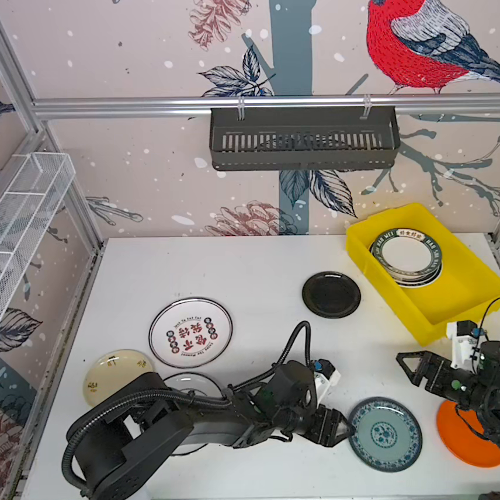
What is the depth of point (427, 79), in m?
0.96
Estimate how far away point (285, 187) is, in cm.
117.8
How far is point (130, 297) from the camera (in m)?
1.13
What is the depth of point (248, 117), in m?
0.96
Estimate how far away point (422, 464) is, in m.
0.84
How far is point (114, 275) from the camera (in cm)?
117.5
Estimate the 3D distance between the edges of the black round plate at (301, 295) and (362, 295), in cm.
15.5
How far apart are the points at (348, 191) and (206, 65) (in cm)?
49.9
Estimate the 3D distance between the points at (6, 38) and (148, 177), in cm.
40.5
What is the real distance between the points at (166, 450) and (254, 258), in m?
0.84
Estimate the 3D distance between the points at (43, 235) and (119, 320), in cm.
31.5
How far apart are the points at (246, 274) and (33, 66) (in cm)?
67.9
